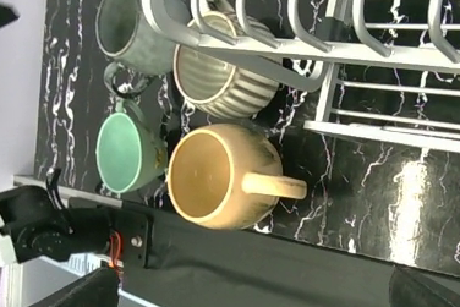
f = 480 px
Question: Judging by the image, how wide do you think the tan cup seen at (217, 169) is? Report lengths in millimetres. Return JSON.
Answer: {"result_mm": 108}

Question: Let me check the distance from the handle seen at (273, 186) to the tan cup seen at (217, 169). Report lengths in millimetres. Return JSON.
Answer: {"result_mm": 97}

Question: Estimate how far from the lens the tan cup seen at (217, 169) is. Report lengths in millimetres. Return JSON.
Answer: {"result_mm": 480}

